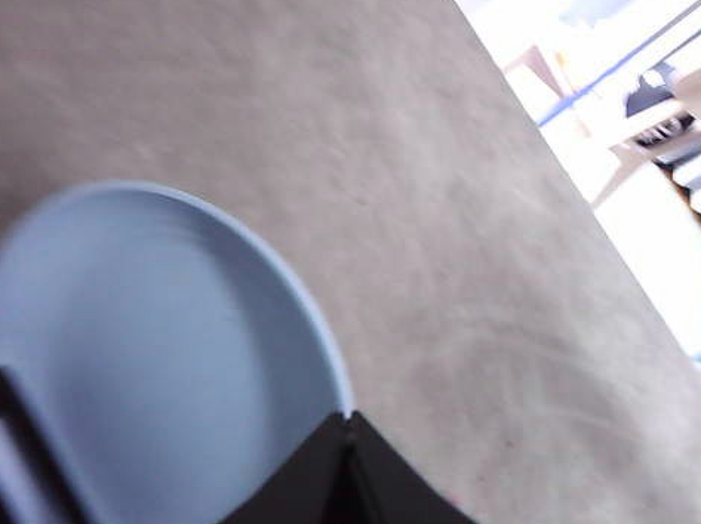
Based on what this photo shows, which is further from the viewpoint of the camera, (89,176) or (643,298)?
(643,298)

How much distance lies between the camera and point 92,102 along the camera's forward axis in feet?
1.581

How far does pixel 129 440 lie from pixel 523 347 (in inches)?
16.69

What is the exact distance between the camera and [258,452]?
28.9 cm

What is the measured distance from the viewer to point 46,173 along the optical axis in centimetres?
43.3

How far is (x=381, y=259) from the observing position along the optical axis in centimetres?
58.2

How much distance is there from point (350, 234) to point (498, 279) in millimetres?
180

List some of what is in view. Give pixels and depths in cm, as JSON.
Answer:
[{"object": "blue plate", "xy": [143, 372], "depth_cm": 30.7}]

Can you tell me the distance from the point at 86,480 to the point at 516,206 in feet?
1.847

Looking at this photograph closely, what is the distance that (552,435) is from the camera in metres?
0.602

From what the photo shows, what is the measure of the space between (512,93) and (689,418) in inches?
17.58

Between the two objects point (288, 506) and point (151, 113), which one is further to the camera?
point (151, 113)

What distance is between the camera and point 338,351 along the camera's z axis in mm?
504

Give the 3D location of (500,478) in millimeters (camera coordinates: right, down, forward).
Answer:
(121, 176, 538)

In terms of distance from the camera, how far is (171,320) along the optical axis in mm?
298

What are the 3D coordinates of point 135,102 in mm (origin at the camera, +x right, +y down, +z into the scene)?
(-159, -118, 505)

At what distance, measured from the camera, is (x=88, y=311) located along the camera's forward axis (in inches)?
12.12

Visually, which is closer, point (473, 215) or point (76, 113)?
point (76, 113)
